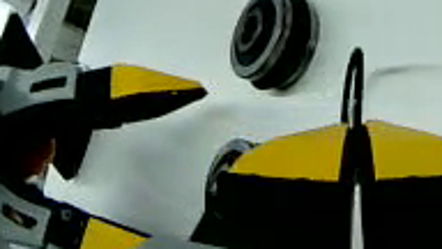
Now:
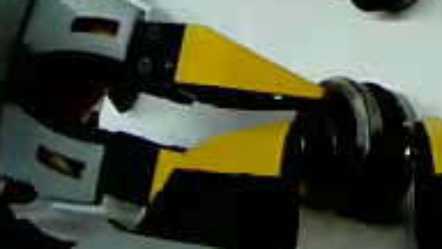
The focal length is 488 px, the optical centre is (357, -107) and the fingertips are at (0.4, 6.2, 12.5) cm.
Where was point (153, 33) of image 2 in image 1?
[92, 77]
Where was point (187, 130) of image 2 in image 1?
[114, 202]
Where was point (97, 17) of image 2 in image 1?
[48, 78]
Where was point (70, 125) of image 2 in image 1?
[26, 189]
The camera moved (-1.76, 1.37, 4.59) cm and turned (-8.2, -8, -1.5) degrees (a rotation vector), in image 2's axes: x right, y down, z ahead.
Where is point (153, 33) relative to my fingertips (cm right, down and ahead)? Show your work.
In image 1: (92, 77)
Lens distortion: too large to triangulate
Depth ≈ 14.6 cm
Right of the camera ≈ -6.7 cm
Down from the camera ≈ 4.6 cm
From the fingertips = (right, down, depth) − fingertips = (-6.7, 4.6, 14.6) − (0.4, 6.2, 12.5) = (-7.1, -1.6, 2.1) cm
Between the fingers? no
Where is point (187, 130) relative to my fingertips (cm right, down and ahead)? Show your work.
In image 1: (114, 202)
Lens distortion: too large to triangulate
Depth ≈ 26.2 cm
Right of the camera ≈ -10.4 cm
Down from the camera ≈ 14.6 cm
From the fingertips = (right, down, depth) − fingertips = (-10.4, 14.6, 26.2) − (0.4, 6.2, 12.5) = (-10.8, 8.4, 13.7) cm
Between the fingers? no
